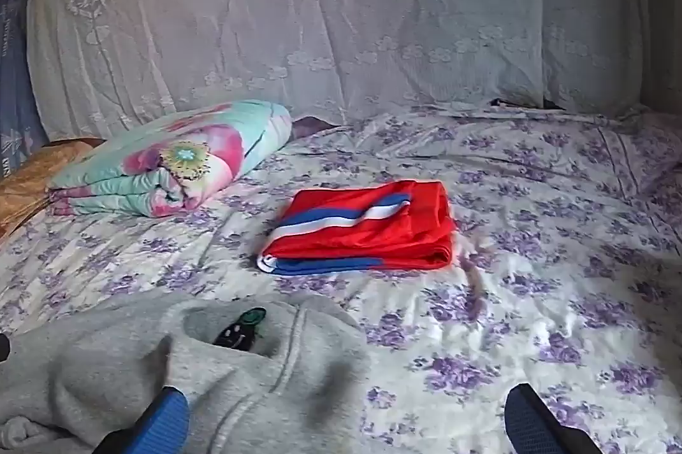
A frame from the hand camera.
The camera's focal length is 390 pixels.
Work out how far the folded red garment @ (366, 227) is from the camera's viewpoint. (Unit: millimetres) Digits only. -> 451
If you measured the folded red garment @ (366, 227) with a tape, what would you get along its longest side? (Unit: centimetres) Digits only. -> 21.9
